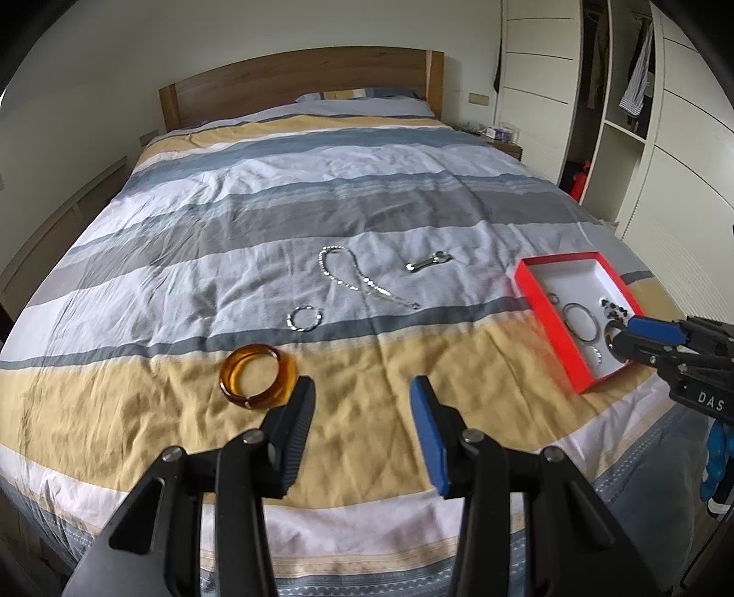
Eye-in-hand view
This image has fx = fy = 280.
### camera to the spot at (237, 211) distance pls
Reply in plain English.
Looks like 0.533 m.

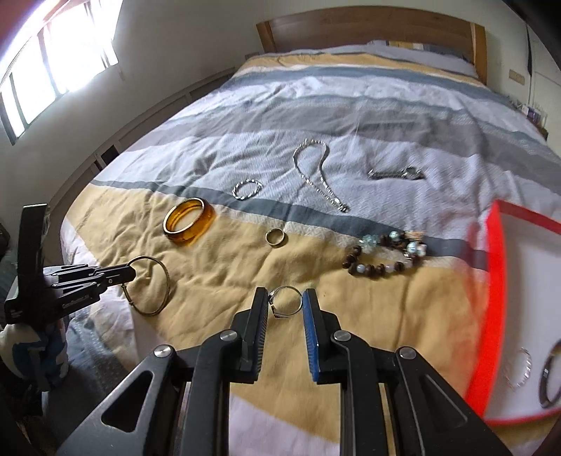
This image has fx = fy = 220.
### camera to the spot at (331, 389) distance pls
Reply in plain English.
Looks like 0.130 m.

